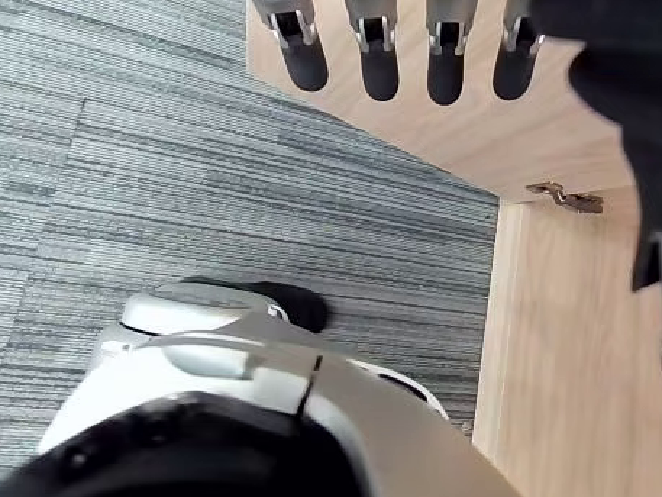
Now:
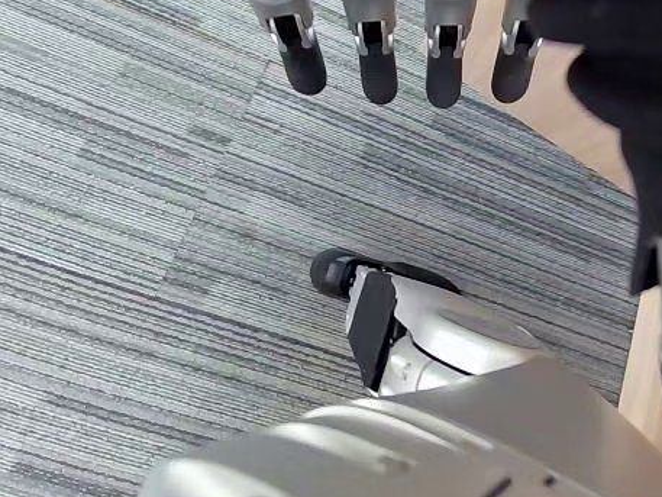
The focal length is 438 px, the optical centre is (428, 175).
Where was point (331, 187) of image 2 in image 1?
[176, 220]
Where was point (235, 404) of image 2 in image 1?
hidden
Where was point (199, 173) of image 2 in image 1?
[25, 230]
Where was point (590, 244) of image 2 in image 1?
[442, 228]
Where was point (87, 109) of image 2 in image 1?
out of view
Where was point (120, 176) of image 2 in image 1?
out of view
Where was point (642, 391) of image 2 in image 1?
[497, 348]
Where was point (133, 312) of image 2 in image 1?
out of view
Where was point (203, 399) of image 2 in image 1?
hidden
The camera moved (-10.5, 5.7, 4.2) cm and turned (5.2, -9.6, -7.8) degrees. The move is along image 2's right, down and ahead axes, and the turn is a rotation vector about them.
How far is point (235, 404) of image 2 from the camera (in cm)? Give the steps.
In image 1: hidden, so can't triangulate
Estimated depth ≈ 47.6 cm
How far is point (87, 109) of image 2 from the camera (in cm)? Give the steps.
In image 1: out of view, so can't triangulate
Estimated depth ≈ 50.0 cm
